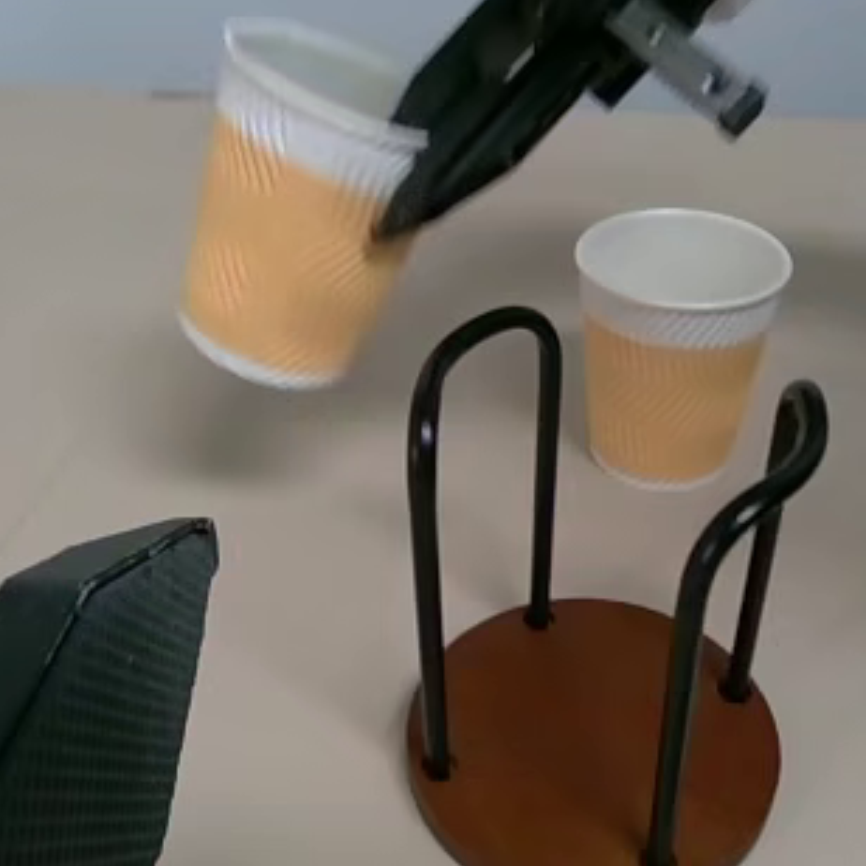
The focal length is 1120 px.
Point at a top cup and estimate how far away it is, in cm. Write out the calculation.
Position in the image: (288, 271)
Edges: (276, 387), (334, 38)
Size in the image = √((334 - 276)² + (387 - 38)²) = 354 px
Real size ≈ 10.6 cm
Distance = focal length × real size / size in the image = 1120 × 10.6 / 354 = 33.5 cm
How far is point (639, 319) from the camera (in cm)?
36.4
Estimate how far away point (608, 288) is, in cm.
36.3
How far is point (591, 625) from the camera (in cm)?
35.1
